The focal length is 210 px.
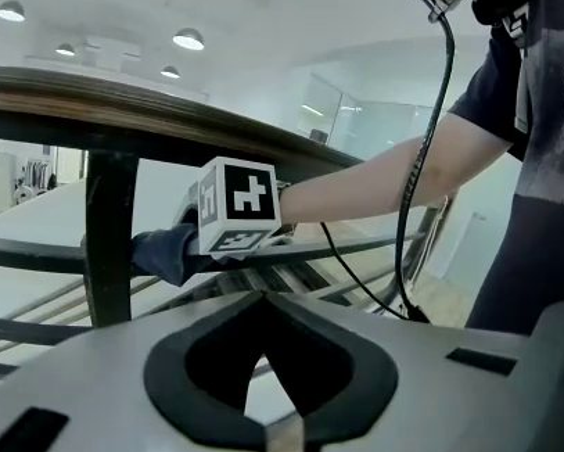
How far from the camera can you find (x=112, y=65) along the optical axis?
10.436ft

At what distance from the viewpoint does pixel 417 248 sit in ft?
3.658

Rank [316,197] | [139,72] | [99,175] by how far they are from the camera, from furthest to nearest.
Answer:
[139,72]
[316,197]
[99,175]

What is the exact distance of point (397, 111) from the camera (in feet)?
9.620

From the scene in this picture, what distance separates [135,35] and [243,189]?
593.0 centimetres

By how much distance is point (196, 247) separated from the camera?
0.872ft

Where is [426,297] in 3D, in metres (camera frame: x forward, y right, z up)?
(2.019, 1.529, -0.796)

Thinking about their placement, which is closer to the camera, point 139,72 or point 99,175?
point 99,175

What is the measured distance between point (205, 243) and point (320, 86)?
369.7cm

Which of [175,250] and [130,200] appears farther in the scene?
[175,250]

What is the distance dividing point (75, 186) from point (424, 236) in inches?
92.65

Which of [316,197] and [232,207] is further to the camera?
[316,197]

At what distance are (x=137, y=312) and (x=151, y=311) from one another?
141 millimetres

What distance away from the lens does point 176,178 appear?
60.59 inches

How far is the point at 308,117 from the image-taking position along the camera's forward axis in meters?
3.142

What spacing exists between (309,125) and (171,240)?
137.79 inches

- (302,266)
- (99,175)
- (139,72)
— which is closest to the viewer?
(99,175)

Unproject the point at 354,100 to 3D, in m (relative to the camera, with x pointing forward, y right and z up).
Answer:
(3.487, 1.439, 2.357)

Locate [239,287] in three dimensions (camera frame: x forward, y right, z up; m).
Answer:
(2.026, -0.413, -0.615)

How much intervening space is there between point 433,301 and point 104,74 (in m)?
7.737

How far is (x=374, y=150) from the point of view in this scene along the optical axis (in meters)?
3.331

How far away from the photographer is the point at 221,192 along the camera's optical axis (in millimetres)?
170

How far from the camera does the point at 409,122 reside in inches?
110.28
